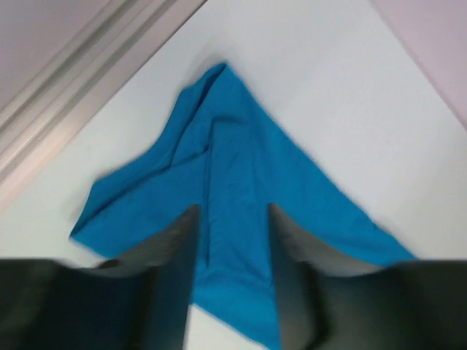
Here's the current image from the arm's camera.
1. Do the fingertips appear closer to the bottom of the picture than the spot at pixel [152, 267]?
No.
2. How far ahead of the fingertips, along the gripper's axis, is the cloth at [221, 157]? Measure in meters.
0.134 meters ahead.
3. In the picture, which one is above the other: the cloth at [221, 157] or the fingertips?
The cloth at [221, 157] appears above the fingertips in the picture.
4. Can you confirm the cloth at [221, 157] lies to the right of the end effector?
no
